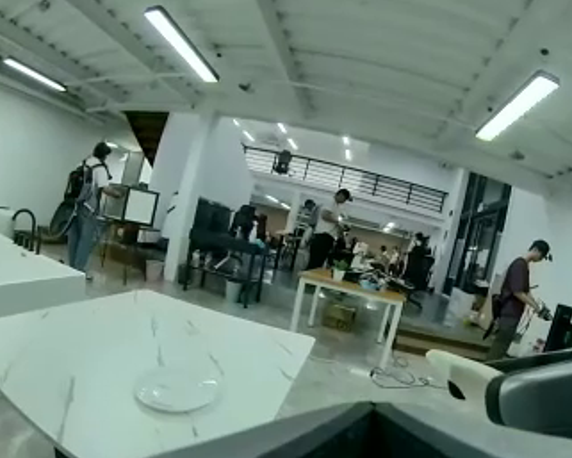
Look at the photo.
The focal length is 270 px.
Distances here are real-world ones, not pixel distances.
(1) Measure how far the spot at column 375, row 230 and the spot at column 163, row 366 are from each other. Reply in plain English.
Solution: The distance of the spot at column 375, row 230 from the spot at column 163, row 366 is about 4.95 meters.
(2) In terms of distance to the camera, which is greater: the spot at column 326, row 73 or the spot at column 180, row 159? Reply in plain English.
Solution: Of the spot at column 326, row 73 and the spot at column 180, row 159, the one with the larger depth is the spot at column 180, row 159.
(3) Is the camera more than 2 meters away from the spot at column 316, row 111?
Solution: Yes
(4) Estimate depth: the spot at column 275, row 305. Reply in plain English.
Solution: Along the camera's viewing axis, the spot at column 275, row 305 is 3.93 meters out.
(5) The spot at column 571, row 246 is how far from the camera? Reply in plain English.
Solution: The distance between the lens and the spot at column 571, row 246 is 2.20 meters.
(6) quick check: the spot at column 163, row 366 or the spot at column 375, row 230 closer to cam? Reply in plain English.
Solution: Of the spot at column 163, row 366 and the spot at column 375, row 230, nearest the camera position is the spot at column 163, row 366.
